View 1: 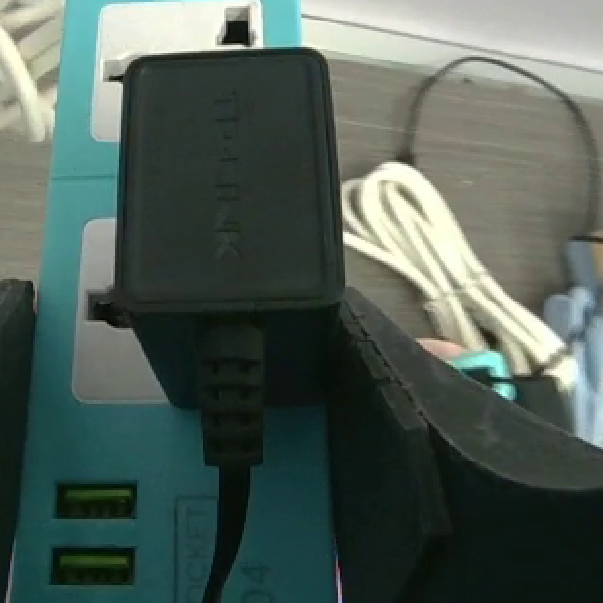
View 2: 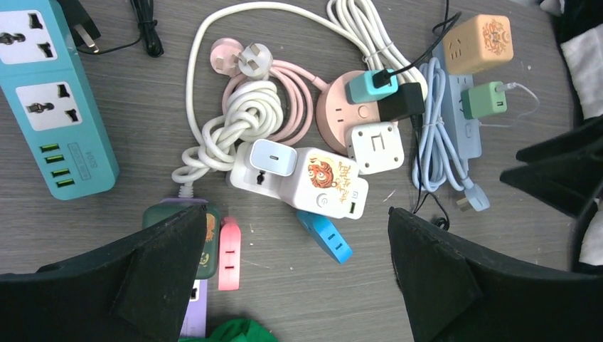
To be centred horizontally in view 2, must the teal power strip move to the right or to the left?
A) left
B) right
B)
